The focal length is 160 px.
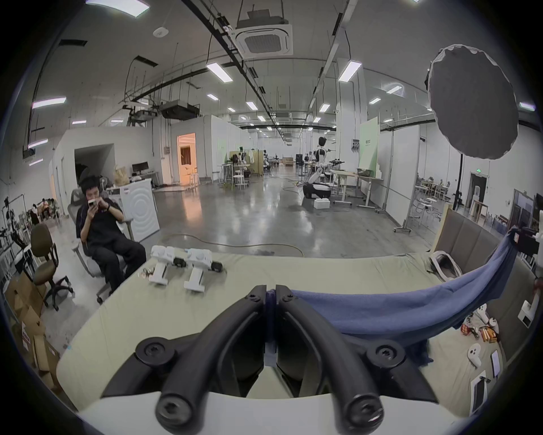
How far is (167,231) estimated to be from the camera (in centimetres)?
221.0

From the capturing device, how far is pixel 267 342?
8.7 cm

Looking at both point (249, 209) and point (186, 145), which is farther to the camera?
point (186, 145)

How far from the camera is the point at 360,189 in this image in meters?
4.568

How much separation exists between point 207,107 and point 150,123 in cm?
265.5

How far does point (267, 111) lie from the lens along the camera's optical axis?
620.8 centimetres

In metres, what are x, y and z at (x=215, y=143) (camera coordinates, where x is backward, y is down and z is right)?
(-6.065, -3.177, -2.350)

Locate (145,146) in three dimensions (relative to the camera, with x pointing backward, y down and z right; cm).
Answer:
(-499.3, -306.1, -535.2)

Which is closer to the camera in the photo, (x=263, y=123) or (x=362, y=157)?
(x=362, y=157)

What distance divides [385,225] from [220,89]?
7355 mm

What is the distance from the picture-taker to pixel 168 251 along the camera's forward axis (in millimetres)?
703

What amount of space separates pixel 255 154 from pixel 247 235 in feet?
16.994

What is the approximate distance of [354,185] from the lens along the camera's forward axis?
4729 mm

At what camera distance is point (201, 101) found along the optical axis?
531.1cm

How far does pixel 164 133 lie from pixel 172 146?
772 mm

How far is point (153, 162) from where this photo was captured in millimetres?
5551

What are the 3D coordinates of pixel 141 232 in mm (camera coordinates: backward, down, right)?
(-1797, 198, -1838)

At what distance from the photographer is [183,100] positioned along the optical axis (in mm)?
4827

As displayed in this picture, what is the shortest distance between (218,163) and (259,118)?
2.805m

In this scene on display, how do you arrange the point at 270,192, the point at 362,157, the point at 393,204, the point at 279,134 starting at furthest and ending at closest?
the point at 279,134 → the point at 270,192 → the point at 362,157 → the point at 393,204

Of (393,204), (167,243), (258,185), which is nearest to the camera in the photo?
(167,243)

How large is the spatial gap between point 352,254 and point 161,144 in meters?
7.635

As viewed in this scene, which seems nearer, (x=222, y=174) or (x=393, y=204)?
(x=393, y=204)
